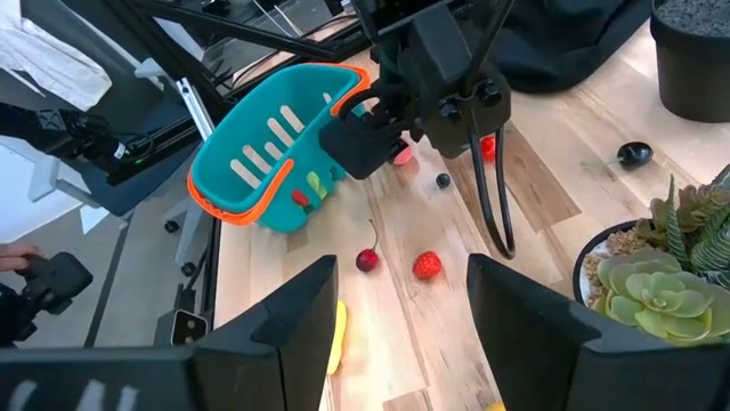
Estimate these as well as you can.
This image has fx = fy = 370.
For the next grasp on the small dark berry located at (441,180), shift left or shift right? Format: JSON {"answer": "right"}
What is the separation between the fingertips and the red berry located at (427,266) (centimeters)? No need to be exact. Format: JSON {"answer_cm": 24}
What is the depth gap between the gripper fingertips and the small dark berry located at (441,180), along the approach direction only (centimeters)? No need to be exact. Format: JSON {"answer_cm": 29}
